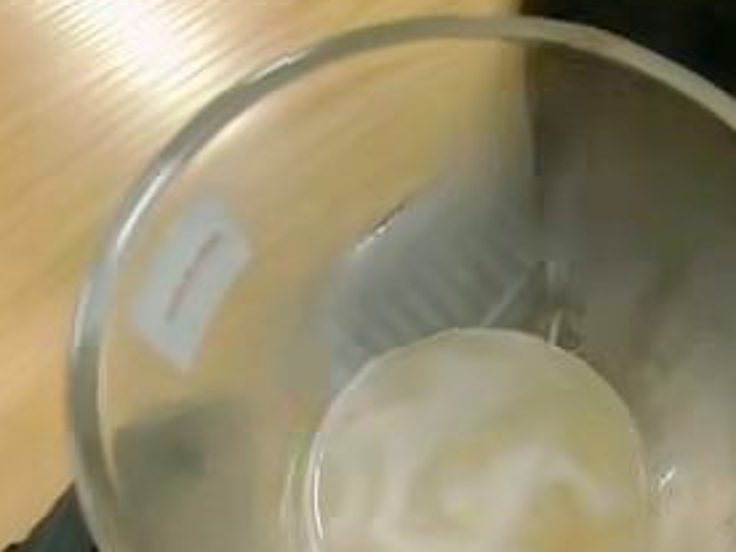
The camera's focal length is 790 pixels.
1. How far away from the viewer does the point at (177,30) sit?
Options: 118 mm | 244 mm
244 mm
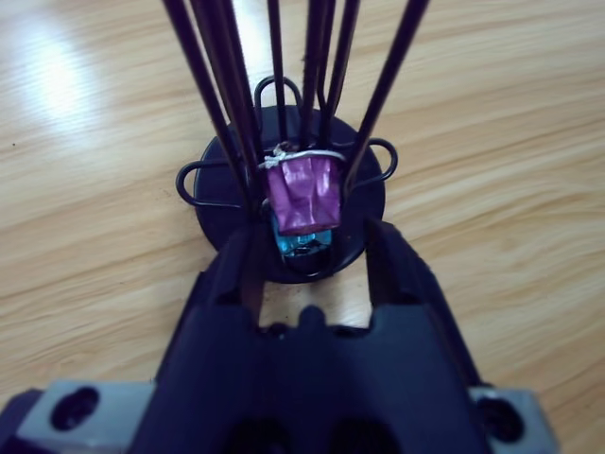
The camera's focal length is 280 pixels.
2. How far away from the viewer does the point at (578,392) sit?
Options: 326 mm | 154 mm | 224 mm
154 mm
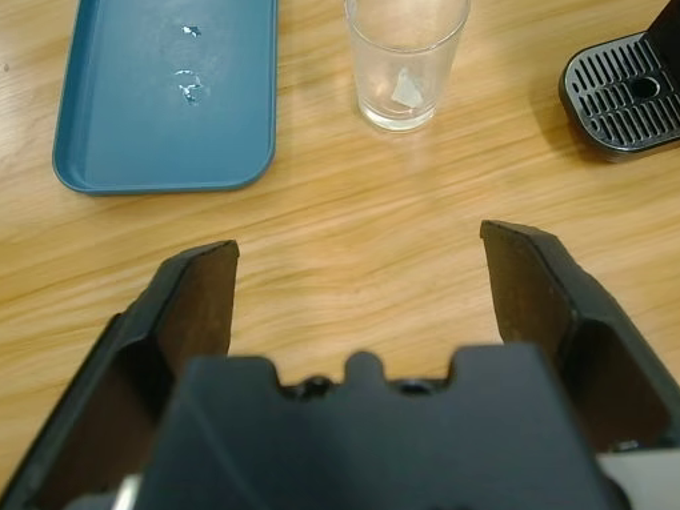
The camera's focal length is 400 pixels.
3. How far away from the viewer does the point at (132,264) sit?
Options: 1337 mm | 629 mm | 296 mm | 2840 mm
296 mm
